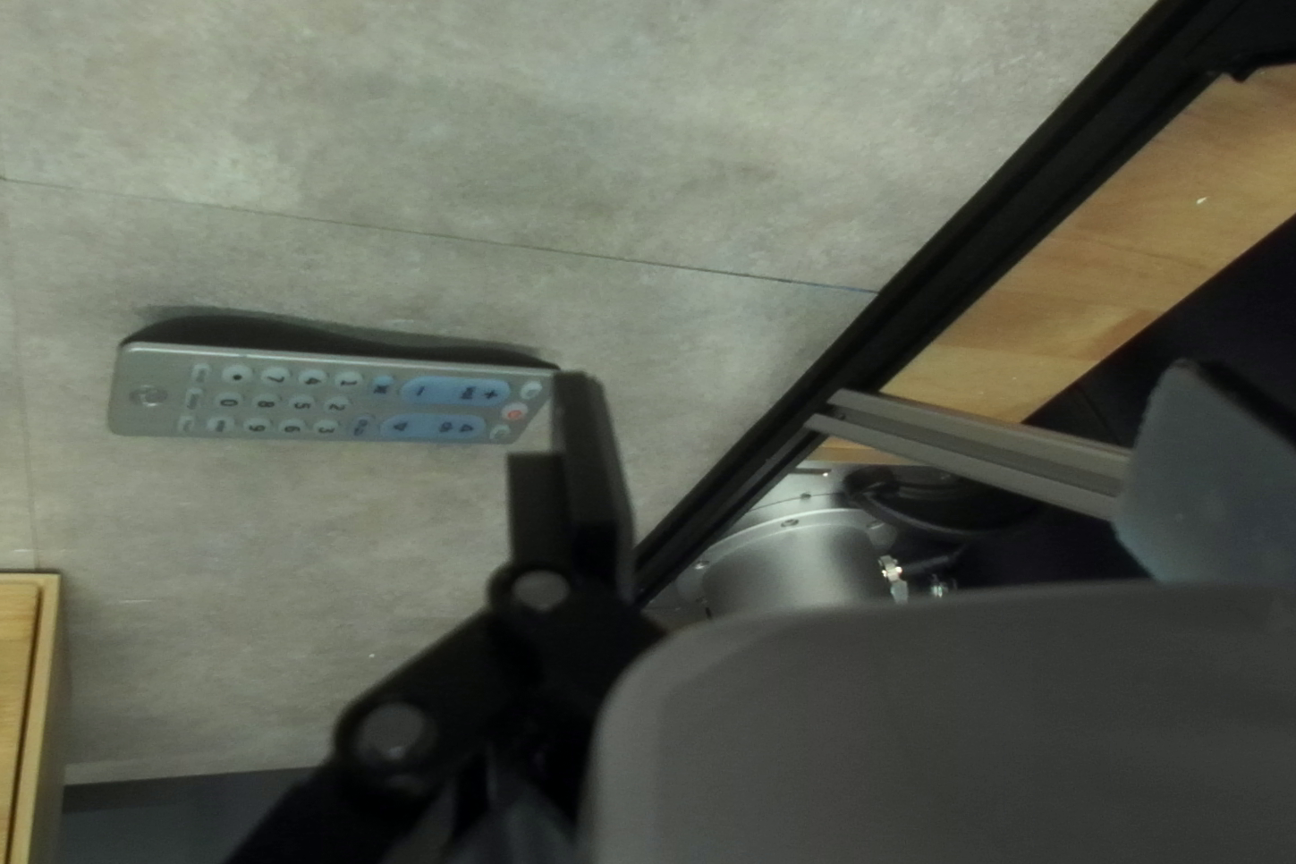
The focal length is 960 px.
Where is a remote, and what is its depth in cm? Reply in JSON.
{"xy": [224, 376], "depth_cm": 30.3}
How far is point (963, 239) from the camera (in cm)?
33.8
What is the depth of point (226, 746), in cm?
71.2
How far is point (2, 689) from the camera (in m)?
0.40
